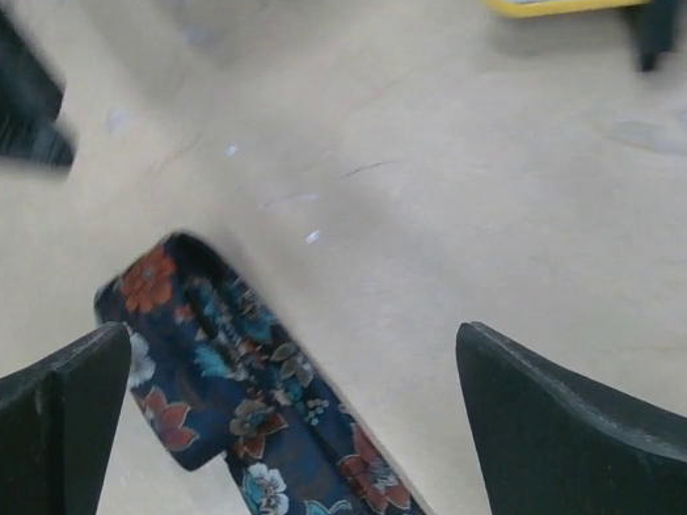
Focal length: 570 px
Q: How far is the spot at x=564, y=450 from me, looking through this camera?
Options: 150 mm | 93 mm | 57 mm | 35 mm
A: 93 mm
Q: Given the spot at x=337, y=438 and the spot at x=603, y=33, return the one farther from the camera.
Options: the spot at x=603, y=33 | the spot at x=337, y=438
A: the spot at x=603, y=33
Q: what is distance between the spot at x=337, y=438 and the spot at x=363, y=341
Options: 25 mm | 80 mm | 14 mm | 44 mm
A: 44 mm
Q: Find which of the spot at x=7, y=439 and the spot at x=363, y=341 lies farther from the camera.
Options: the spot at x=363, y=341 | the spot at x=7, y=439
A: the spot at x=363, y=341
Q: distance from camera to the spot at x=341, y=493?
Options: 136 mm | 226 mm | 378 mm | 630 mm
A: 226 mm
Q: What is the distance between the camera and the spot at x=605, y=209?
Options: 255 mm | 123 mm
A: 255 mm
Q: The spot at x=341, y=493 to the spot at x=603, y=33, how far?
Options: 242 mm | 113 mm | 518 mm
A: 242 mm
